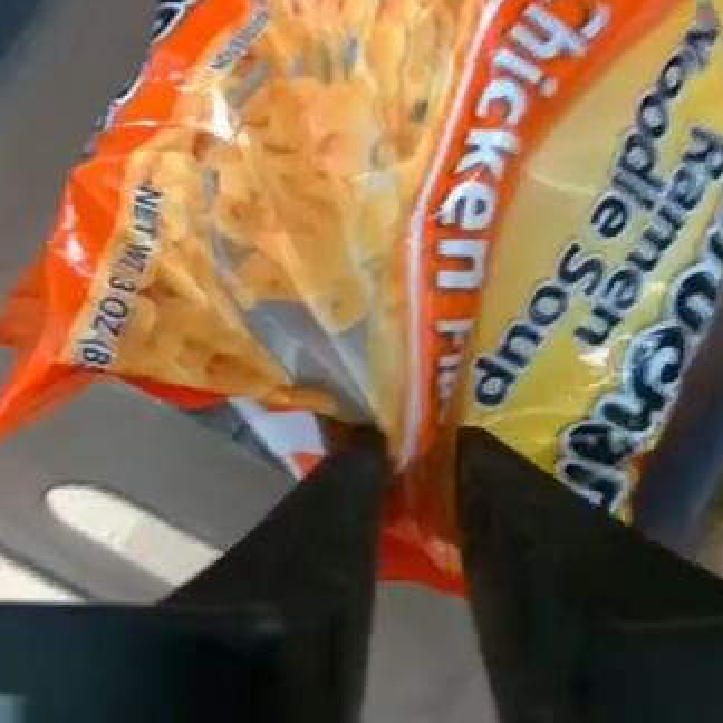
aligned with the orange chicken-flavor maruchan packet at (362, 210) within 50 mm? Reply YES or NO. YES
